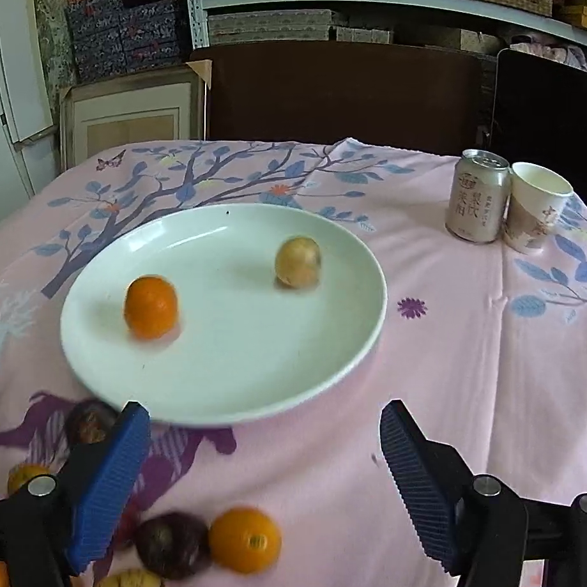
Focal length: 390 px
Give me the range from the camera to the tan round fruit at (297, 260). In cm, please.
Maybe 32.4cm.

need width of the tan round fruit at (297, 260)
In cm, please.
Around 3.9cm, I'd say.

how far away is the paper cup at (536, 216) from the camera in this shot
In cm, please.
Looks like 32.7cm.

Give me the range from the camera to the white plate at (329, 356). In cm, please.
Close to 26.7cm.

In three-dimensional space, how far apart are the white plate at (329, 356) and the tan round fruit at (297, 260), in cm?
Close to 9.4cm.

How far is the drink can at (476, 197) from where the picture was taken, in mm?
I'd say 353mm.

